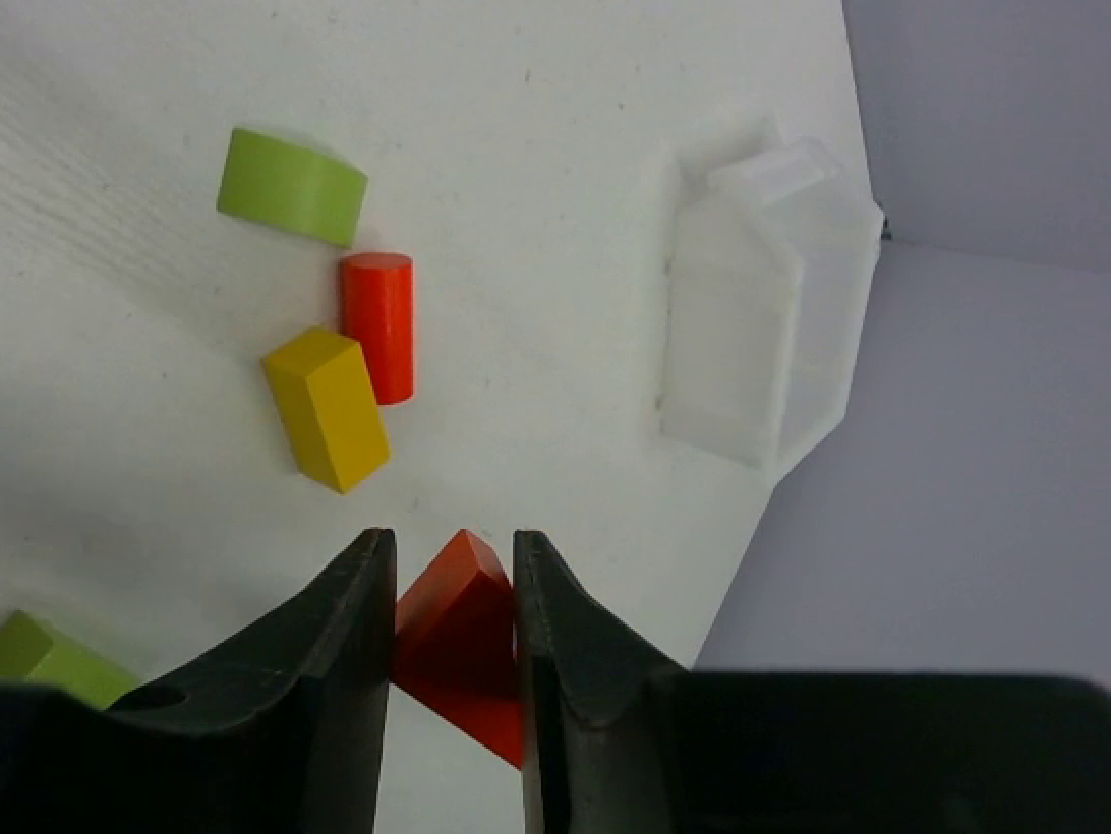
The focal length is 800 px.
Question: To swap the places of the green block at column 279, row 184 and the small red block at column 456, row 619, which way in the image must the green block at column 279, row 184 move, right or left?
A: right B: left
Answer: A

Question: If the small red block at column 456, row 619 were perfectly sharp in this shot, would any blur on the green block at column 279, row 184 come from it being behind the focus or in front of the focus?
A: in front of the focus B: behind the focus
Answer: B

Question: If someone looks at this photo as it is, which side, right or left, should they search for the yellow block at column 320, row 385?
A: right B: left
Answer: B

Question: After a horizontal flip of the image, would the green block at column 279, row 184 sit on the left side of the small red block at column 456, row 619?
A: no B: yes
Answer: A

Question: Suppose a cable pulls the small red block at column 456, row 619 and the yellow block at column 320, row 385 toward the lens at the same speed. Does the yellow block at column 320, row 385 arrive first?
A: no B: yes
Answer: A

